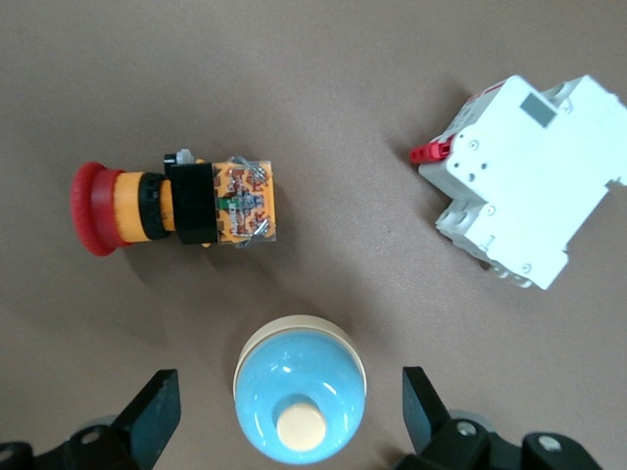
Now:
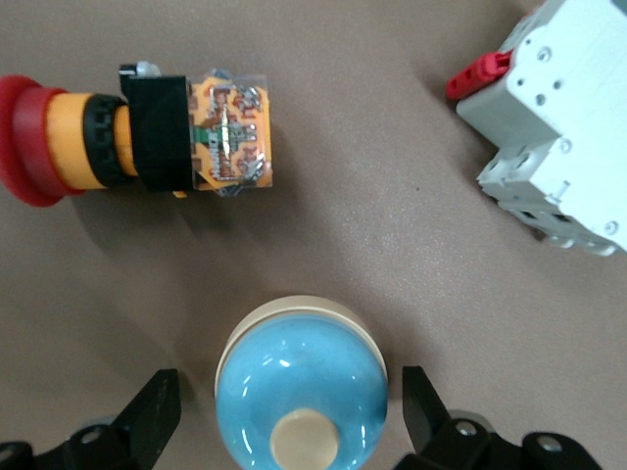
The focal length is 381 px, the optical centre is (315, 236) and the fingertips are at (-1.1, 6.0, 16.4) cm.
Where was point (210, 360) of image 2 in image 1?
[229, 366]
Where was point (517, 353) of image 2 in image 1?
[470, 358]
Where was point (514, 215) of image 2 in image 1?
[466, 251]
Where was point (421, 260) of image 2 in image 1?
[393, 287]
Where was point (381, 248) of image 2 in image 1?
[361, 277]
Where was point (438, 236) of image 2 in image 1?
[406, 268]
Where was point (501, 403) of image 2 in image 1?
[457, 397]
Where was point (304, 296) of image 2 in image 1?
[301, 315]
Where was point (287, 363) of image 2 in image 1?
[289, 369]
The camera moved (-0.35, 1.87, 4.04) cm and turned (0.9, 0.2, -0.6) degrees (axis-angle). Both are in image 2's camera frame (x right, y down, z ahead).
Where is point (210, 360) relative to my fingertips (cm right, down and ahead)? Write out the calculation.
Match in image 1: (229, 366)
Lens distortion: small
Without the rotation = (229, 366) rotated by (-0.9, -0.2, 0.6) degrees = (226, 372)
Parallax in x = 226 - 210 = 16 px
Pixels from centre = 226 - 315 = -89 px
Depth = (focal length * move right - pixels from centre * move ahead) / parallax = (381 * (-0.35) - (-89) * 4.04) / 16 = (-133.35 - (-359.56)) / 16 = 226.21 / 16 = 14.1 cm
Right of the camera = (x - centre x) * depth / focal length = (210 - 315) * 14.1 / 381 = -3.9 cm
Down from the camera = (y - centre y) * depth / focal length = (360 - 236) * 14.1 / 381 = 4.6 cm
Offset = (right, down, depth) - fingertips = (-3.9, 4.6, 14.1) - (-1.1, 6.0, 16.4) = (-2.8, -1.4, -2.3) cm
Between the fingers? maybe
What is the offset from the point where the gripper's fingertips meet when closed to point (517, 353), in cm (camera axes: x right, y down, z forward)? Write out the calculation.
Match in image 1: (470, 358)
Lens distortion: small
Without the rotation = (470, 358) rotated by (-0.9, -0.2, 0.6) degrees = (468, 366)
Parallax in x = 468 - 517 = -49 px
Pixels from centre = 468 - 315 = 153 px
Depth = (focal length * move right - pixels from centre * move ahead) / parallax = (381 * (-0.35) - 153 * 4.04) / (-49) = (-133.35 - 618.12) / (-49) = -751.47 / (-49) = 15.3 cm
Right of the camera = (x - centre x) * depth / focal length = (517 - 315) * 15.3 / 381 = 8.1 cm
Down from the camera = (y - centre y) * depth / focal length = (353 - 236) * 15.3 / 381 = 4.7 cm
Offset = (right, down, depth) - fingertips = (8.1, 4.7, 15.3) - (-1.1, 6.0, 16.4) = (9.2, -1.3, -1.1) cm
Between the fingers? no
